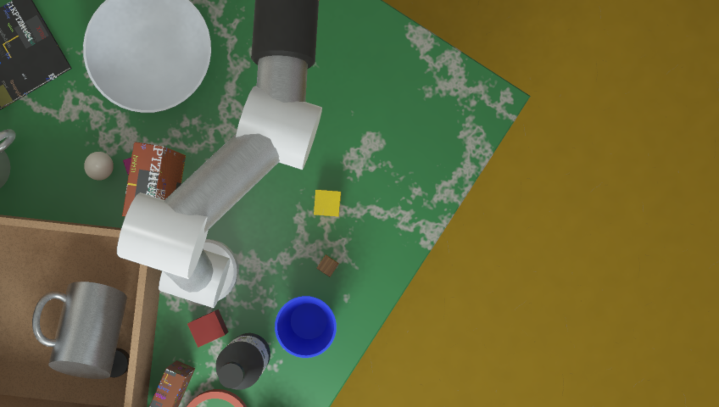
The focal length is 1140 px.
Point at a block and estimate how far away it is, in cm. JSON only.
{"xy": [208, 328], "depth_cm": 155.5}
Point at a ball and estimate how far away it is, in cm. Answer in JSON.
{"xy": [98, 165], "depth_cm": 156.6}
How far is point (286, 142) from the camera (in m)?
1.15
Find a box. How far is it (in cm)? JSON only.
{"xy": [153, 172], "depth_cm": 142.3}
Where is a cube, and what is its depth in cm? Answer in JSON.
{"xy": [327, 265], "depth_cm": 158.0}
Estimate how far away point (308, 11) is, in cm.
118.2
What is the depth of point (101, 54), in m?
1.59
